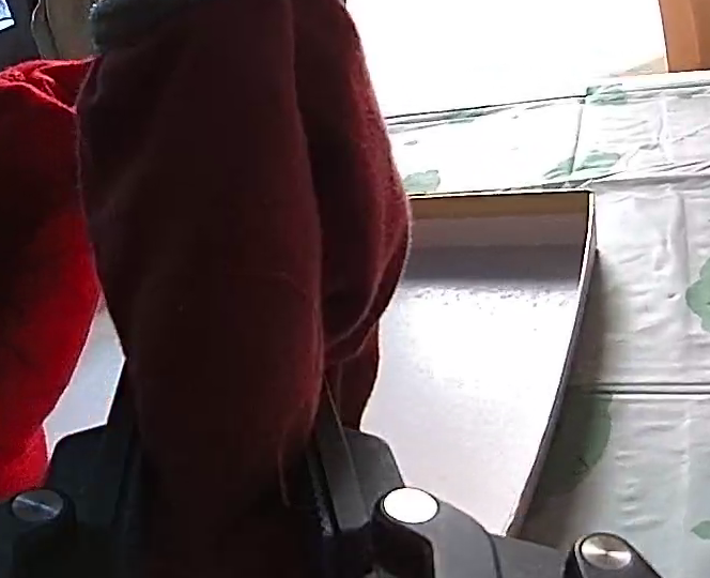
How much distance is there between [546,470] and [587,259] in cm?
10.4

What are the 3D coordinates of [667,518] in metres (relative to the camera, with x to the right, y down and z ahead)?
(0.099, 0.071, 0.179)

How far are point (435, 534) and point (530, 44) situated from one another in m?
2.621

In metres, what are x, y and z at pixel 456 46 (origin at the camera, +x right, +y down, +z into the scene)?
(0.420, -0.915, 2.417)

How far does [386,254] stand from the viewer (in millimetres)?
103

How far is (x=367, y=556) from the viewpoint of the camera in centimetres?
8.0

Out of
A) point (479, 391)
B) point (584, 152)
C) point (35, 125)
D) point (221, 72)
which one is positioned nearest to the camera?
point (221, 72)

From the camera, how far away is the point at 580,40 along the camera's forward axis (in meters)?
2.395

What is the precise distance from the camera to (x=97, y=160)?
8.7cm

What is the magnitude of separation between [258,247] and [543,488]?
160mm

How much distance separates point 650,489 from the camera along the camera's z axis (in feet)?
0.626

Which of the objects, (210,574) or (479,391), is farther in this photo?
(479,391)

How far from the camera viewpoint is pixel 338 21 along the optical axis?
9.3cm

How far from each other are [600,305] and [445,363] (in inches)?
2.94

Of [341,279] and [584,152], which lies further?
[584,152]

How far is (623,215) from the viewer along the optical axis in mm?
334

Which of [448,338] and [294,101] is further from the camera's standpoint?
[448,338]

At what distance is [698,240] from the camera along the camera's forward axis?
0.970 feet

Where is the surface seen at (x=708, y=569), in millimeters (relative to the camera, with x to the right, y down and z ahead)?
(106, 82, 159)

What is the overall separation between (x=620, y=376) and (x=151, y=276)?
0.670 ft

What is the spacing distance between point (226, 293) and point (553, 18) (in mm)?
2631

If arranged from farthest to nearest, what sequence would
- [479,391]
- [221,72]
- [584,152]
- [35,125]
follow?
[584,152] → [479,391] → [35,125] → [221,72]

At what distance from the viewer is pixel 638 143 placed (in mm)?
403
